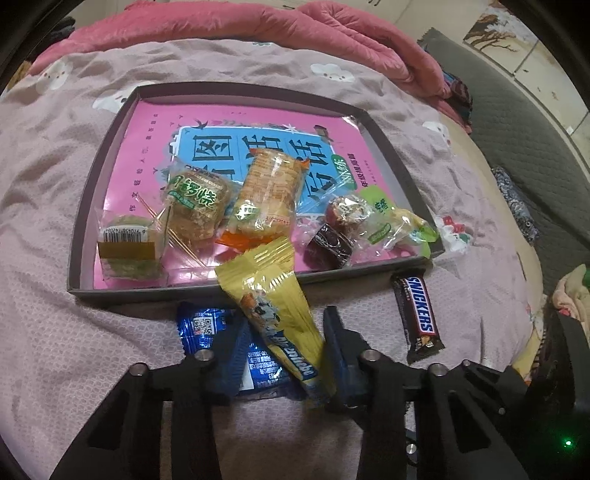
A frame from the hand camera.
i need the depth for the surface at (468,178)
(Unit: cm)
37.6 centimetres

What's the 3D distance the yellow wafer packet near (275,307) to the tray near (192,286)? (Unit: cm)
4.3 centimetres

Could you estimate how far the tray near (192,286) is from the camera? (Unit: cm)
10.5 centimetres

